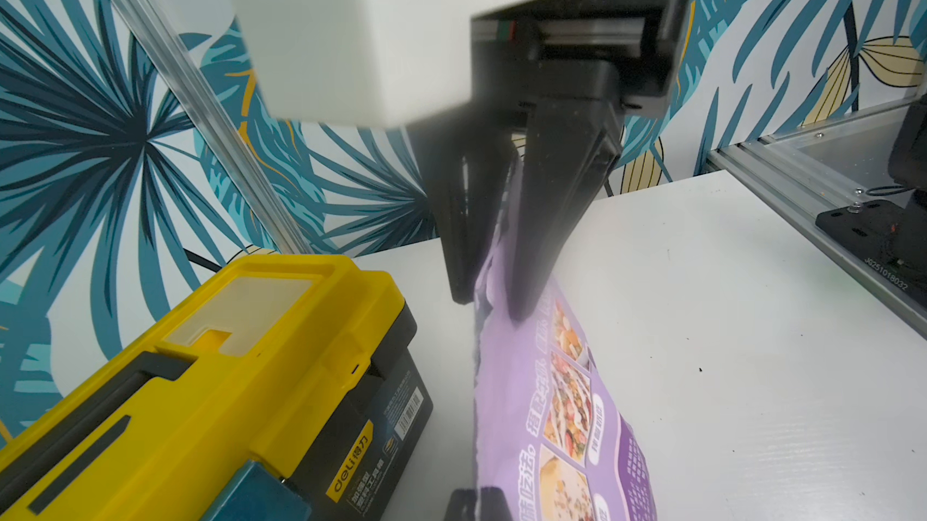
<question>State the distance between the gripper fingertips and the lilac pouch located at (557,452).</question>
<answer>0.050 m</answer>
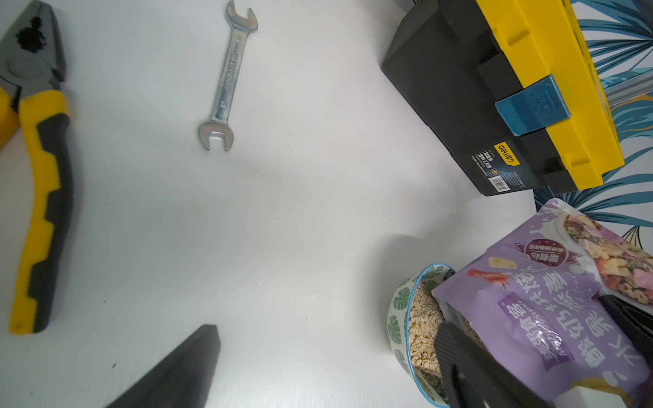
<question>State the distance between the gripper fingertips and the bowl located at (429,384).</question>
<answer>0.192 m</answer>
